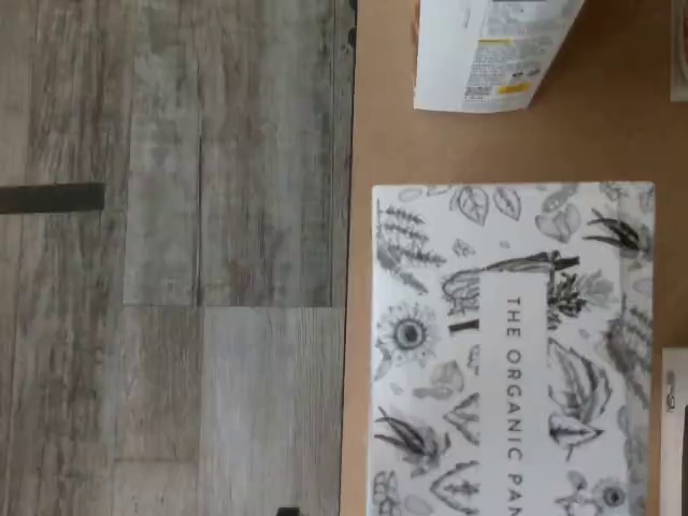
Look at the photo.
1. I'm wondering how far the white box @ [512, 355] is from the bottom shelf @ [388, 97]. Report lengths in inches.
approximately 9.0 in
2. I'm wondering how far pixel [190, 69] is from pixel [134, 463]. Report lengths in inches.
approximately 10.1 in
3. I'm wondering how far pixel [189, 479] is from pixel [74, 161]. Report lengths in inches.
approximately 8.6 in
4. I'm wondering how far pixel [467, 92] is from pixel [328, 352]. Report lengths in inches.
approximately 7.1 in
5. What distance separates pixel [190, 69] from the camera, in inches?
approximately 16.9 in
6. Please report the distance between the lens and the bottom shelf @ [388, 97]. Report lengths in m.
approximately 0.342 m
